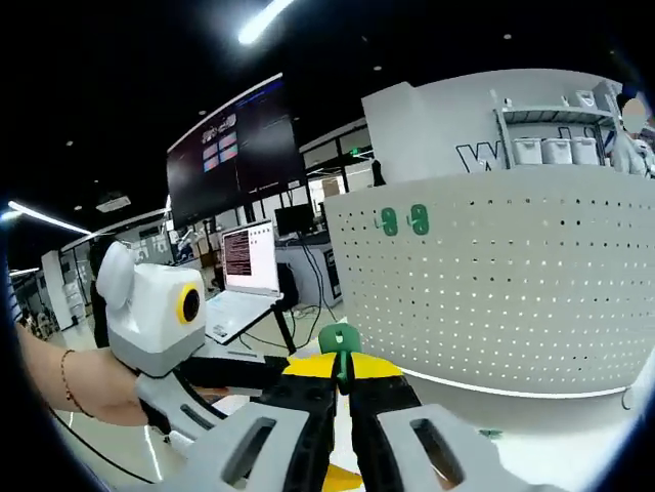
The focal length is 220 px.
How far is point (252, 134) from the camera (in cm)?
50.1
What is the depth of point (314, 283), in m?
2.468
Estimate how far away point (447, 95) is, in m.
1.981
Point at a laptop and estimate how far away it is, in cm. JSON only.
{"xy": [249, 296], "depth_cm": 69.9}
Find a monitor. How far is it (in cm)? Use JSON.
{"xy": [294, 219], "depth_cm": 282.3}
